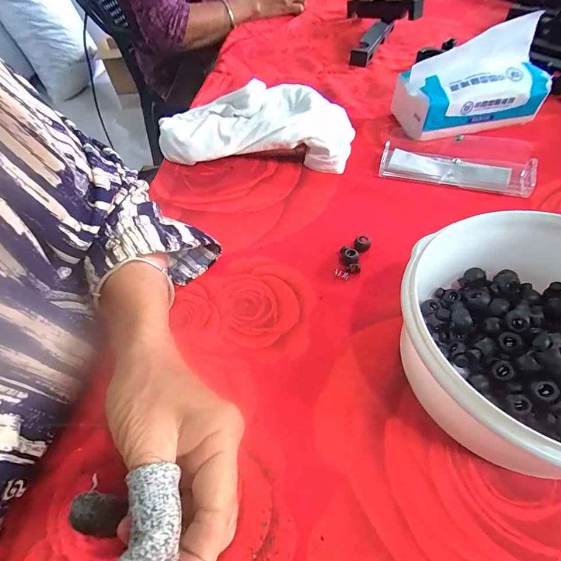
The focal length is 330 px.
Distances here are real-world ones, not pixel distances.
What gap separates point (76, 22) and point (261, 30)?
1.51 metres

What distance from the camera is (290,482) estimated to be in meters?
0.20

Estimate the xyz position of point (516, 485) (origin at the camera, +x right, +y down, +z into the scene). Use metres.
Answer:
(0.139, 0.121, 0.188)

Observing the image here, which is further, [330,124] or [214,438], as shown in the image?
[330,124]

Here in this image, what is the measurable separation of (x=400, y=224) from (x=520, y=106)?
22.2 cm

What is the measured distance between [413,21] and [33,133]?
2.211 ft

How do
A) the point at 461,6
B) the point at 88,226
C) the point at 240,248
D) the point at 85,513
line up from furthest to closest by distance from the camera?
the point at 461,6 > the point at 240,248 > the point at 88,226 > the point at 85,513

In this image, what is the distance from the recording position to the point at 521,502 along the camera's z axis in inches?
7.23

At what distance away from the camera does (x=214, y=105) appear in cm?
42.9

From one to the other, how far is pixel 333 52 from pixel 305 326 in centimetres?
56.1

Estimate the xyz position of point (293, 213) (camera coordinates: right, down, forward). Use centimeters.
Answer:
(1.5, -7.2, 35.9)

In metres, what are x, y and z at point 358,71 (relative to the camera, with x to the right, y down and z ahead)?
(0.130, -0.346, 0.559)

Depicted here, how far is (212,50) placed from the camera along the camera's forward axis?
79.1 centimetres

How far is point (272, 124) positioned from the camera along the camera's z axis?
0.39 metres

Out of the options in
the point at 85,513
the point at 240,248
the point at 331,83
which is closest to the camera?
the point at 85,513

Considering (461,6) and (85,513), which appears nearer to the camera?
(85,513)

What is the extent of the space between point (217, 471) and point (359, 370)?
0.402ft

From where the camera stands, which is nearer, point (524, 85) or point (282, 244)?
point (282, 244)

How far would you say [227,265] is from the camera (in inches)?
12.39

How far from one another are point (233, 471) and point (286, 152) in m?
0.34

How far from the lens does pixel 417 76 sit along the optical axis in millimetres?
391

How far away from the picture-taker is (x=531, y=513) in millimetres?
180

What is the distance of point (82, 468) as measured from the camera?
0.20 metres
